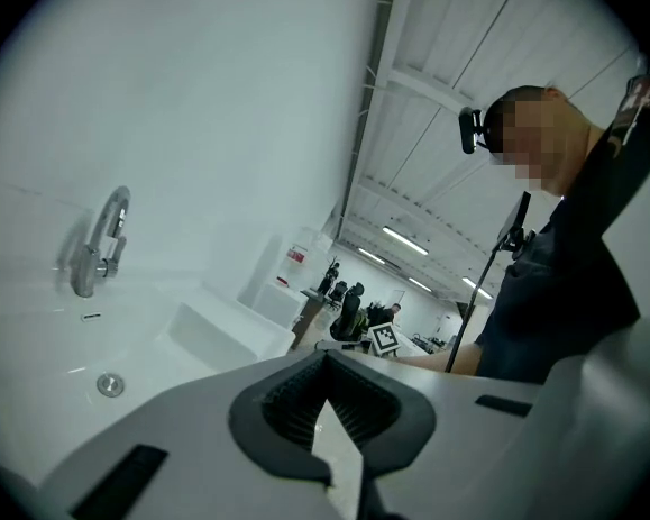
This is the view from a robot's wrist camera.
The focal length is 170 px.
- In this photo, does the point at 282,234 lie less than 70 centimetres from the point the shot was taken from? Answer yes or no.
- no
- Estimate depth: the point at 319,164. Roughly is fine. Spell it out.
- one hundred thirty-nine centimetres
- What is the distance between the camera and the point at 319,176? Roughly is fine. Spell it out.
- one hundred fifty-six centimetres
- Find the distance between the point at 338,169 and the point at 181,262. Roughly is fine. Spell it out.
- two hundred five centimetres
